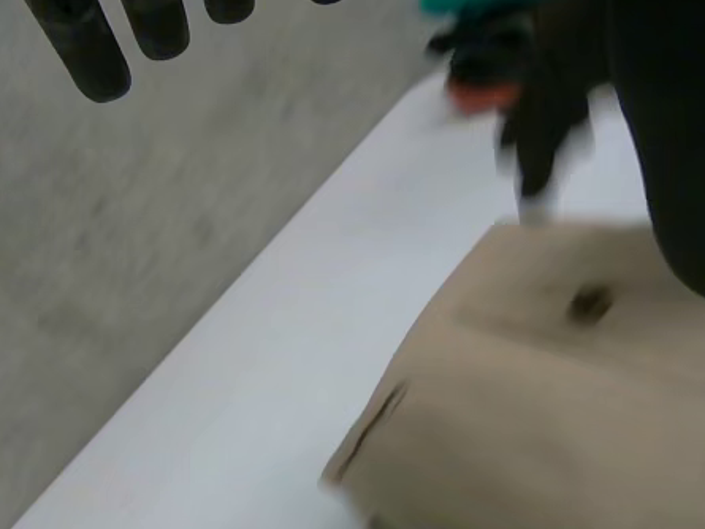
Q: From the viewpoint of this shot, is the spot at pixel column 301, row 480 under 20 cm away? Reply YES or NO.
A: NO
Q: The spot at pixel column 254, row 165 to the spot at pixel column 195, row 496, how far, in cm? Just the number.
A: 42.3
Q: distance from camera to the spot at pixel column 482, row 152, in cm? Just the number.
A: 57.1
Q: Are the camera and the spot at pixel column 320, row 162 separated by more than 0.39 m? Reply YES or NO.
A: YES
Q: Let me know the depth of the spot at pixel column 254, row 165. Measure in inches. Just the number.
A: 29.4
